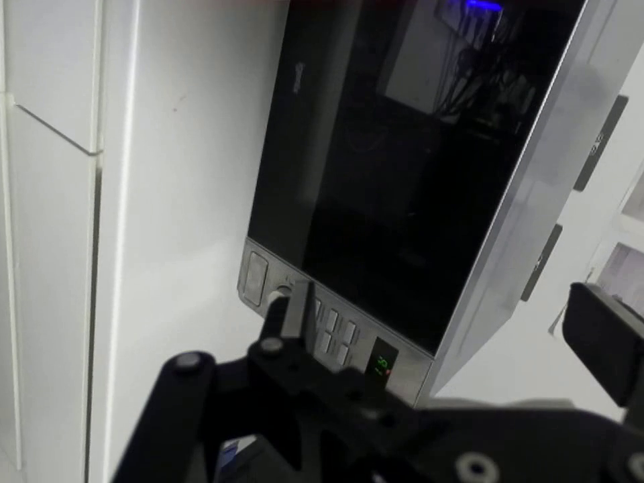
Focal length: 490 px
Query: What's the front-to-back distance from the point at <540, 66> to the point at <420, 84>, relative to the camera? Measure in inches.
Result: ~2.2 inches
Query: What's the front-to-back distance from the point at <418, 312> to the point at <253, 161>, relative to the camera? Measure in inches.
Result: ~4.3 inches
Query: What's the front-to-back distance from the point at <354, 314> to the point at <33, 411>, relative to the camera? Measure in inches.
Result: ~7.5 inches
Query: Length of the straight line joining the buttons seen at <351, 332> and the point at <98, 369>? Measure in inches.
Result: ~9.6 inches
